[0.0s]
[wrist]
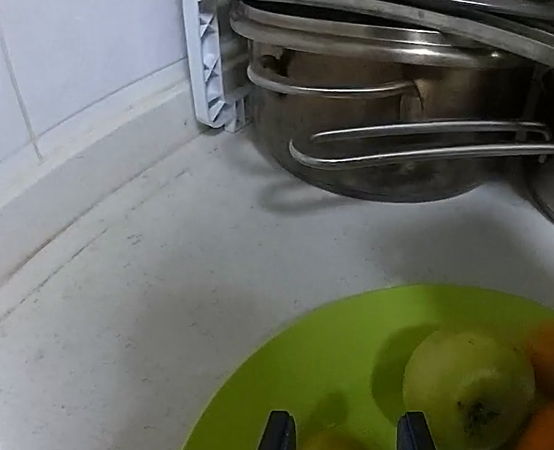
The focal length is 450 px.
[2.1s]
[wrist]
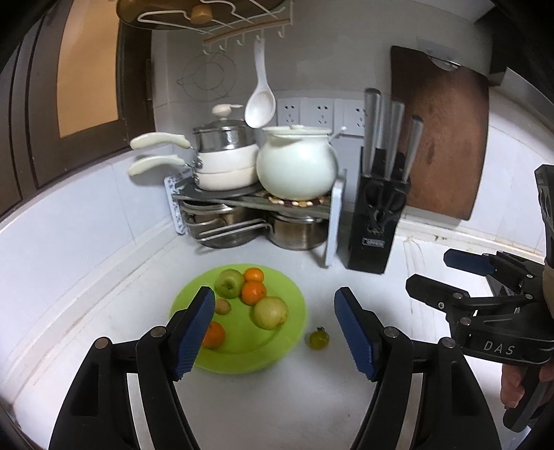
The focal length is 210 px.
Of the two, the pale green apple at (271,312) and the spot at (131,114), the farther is the spot at (131,114).
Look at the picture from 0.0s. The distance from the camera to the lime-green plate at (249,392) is 6.4 inches.
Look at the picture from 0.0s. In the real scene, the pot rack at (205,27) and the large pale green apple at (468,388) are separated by 10.6 inches, point to point.
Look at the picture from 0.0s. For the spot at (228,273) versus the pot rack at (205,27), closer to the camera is the spot at (228,273).
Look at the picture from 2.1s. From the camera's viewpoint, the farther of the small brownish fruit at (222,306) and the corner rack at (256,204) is the corner rack.
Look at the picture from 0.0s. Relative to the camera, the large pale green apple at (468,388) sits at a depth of 5.0 inches.
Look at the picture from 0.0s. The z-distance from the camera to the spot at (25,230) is 10.0 inches.
